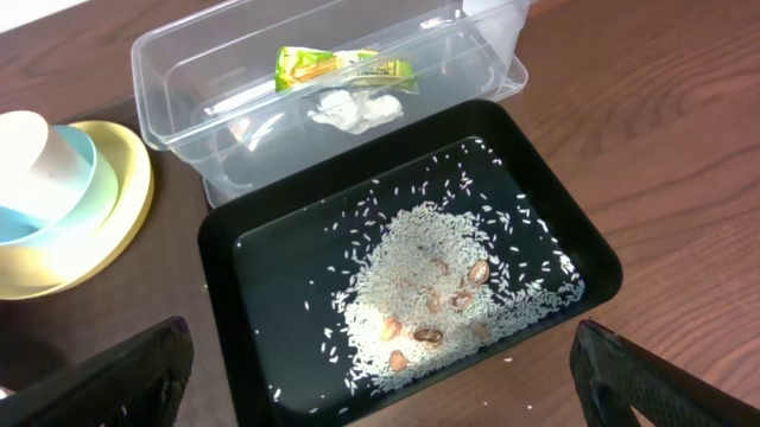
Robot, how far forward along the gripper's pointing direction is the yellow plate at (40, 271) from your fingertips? about 21.3 centimeters
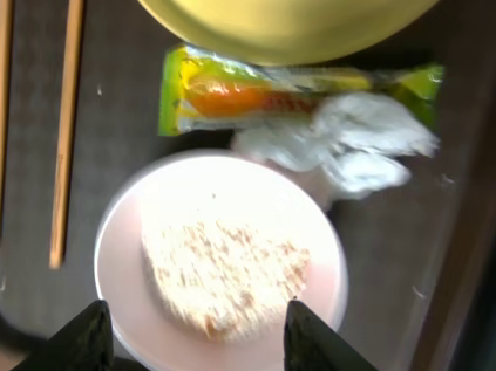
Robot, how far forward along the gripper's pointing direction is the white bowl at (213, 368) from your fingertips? about 7.5 centimeters
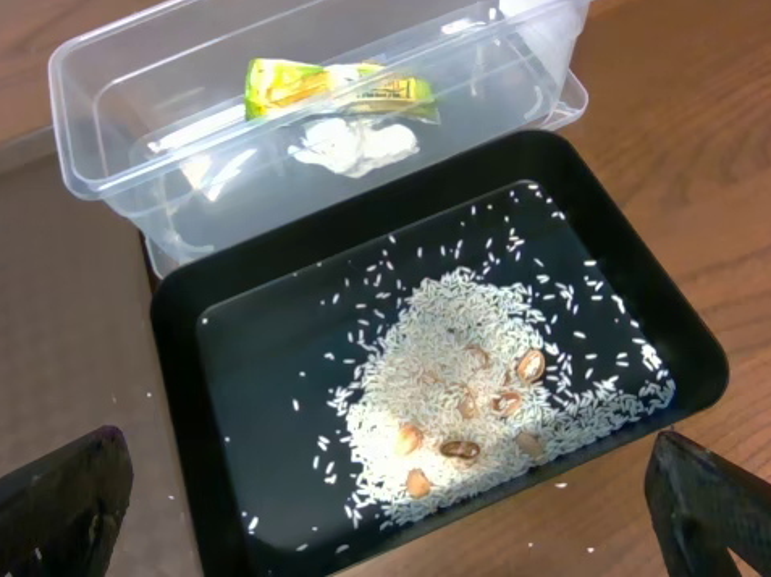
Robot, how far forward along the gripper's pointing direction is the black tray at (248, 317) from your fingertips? about 22.0 centimeters
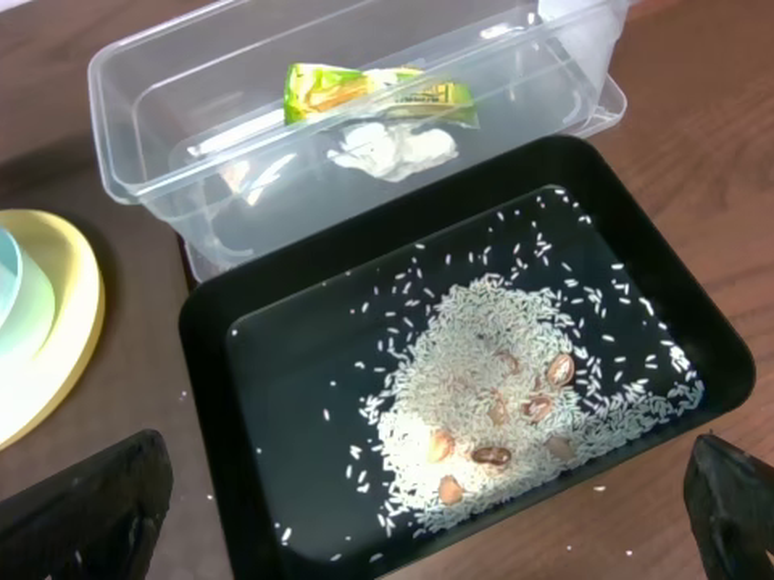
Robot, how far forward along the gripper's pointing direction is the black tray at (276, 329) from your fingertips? about 21.6 centimeters
